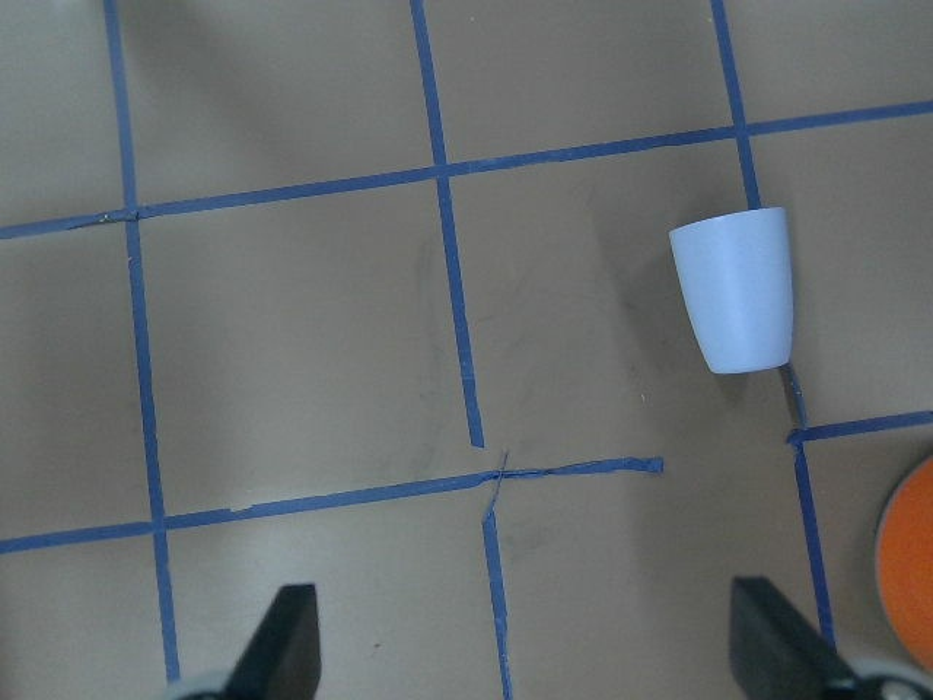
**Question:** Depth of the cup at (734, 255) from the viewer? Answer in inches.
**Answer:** Looks like 17.8 inches.

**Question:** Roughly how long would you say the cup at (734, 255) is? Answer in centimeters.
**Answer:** close to 10.7 centimeters

